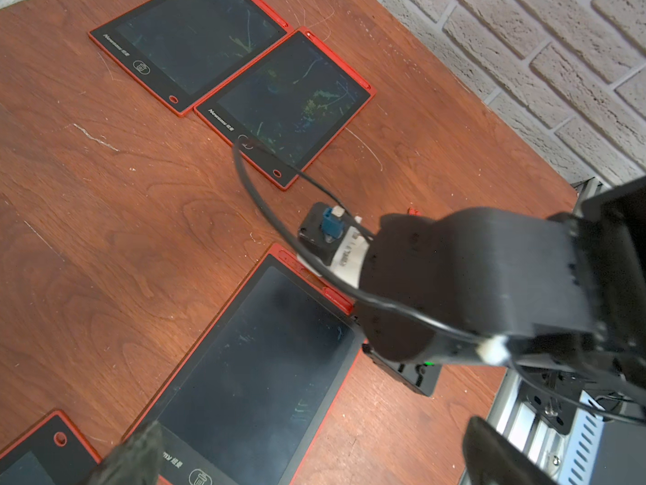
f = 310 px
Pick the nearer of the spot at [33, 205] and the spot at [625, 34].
spot at [33, 205]
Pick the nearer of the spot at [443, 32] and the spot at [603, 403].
spot at [603, 403]
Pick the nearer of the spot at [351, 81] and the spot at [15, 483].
spot at [15, 483]
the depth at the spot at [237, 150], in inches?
14.1
